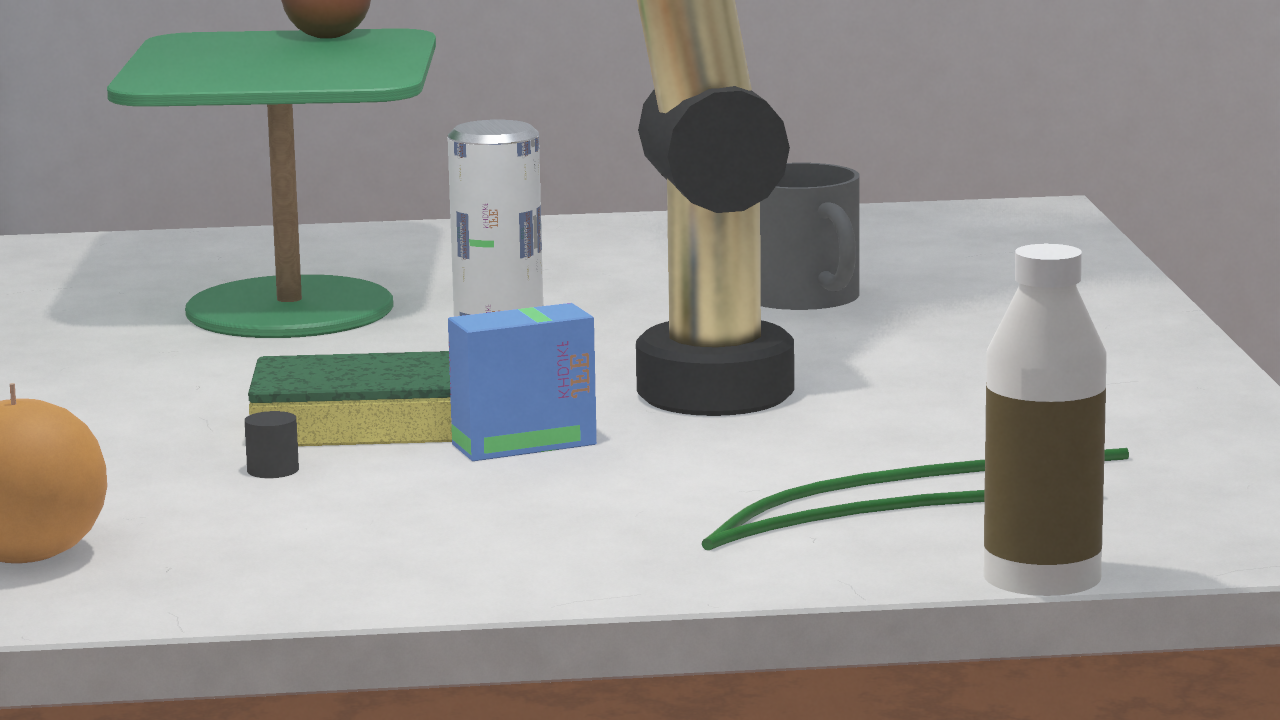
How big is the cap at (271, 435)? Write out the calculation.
Actual size ≈ 3.5 cm
Edge pixels: (270, 411), (273, 477)
Apparent size = sqrt((273 - 270)^2 + (477 - 411)^2) = 66 px
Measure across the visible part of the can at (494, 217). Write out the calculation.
Actual size ≈ 5.2 cm
Edge pixels: (450, 219), (540, 216)
Apparent size = sqrt((540 - 450)^2 + (219 - 216)^2) = 90 px
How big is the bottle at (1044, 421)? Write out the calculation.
Actual size ≈ 16.1 cm
Edge pixels: (1041, 595), (1048, 244)
Apparent size = sqrt((1048 - 1041)^2 + (595 - 244)^2) = 351 px
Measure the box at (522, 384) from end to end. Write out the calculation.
Actual size ≈ 7.6 cm
Edge pixels: (519, 309), (526, 453)
Apparent size = sqrt((526 - 519)^2 + (453 - 309)^2) = 144 px
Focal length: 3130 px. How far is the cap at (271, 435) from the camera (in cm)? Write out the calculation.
Depth = focal length * actual size / apparent size = 3130 * 3.5 / 66 = 166.0 cm
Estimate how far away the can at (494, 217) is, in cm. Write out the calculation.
Depth = focal length * actual size / apparent size = 3130 * 5.2 / 90 = 180.8 cm
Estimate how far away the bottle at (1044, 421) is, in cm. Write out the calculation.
Depth = focal length * actual size / apparent size = 3130 * 16.1 / 351 = 143.6 cm
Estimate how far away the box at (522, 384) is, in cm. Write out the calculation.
Depth = focal length * actual size / apparent size = 3130 * 7.6 / 144 = 165.2 cm
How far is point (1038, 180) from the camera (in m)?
4.312
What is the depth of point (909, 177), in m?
4.433
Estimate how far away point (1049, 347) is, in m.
1.410
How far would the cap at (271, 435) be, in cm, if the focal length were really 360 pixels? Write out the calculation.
Depth = focal length * actual size / apparent size = 360 * 3.5 / 66 = 19.1 cm
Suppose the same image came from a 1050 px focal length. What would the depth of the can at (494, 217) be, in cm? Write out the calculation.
Depth = focal length * actual size / apparent size = 1050 * 5.2 / 90 = 60.7 cm
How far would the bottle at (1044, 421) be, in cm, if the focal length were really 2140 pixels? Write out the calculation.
Depth = focal length * actual size / apparent size = 2140 * 16.1 / 351 = 98.2 cm
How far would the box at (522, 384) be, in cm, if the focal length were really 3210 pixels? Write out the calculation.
Depth = focal length * actual size / apparent size = 3210 * 7.6 / 144 = 169.4 cm
